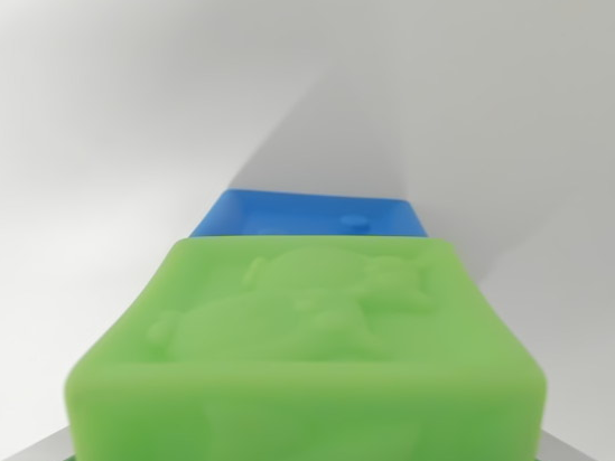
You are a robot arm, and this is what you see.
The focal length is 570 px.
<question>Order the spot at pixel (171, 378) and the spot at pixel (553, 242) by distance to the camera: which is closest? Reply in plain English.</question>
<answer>That would be the spot at pixel (171, 378).</answer>
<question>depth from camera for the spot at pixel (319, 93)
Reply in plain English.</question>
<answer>I'd say 6.0 inches.</answer>
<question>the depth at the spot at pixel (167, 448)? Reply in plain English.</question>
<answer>About 2.7 inches.</answer>
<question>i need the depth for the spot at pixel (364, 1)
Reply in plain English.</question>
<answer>That's 5.8 inches.</answer>
